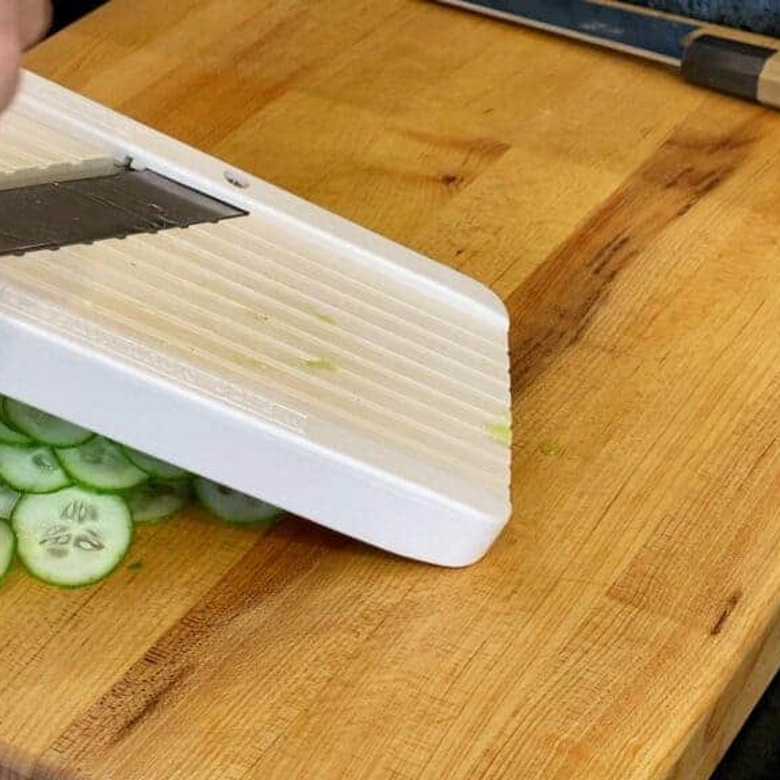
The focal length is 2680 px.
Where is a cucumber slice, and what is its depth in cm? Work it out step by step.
Location: (71, 535)
Endpoints: (16, 538), (130, 534)
Size in the image = √((130 - 16)² + (538 - 534)²) = 114 px
Physical size ≈ 3.4 cm
Depth = focal length × physical size / size in the image = 2680 × 3.4 / 114 = 79.9 cm
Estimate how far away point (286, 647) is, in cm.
77.7
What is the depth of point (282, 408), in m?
0.774
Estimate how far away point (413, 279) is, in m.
0.872
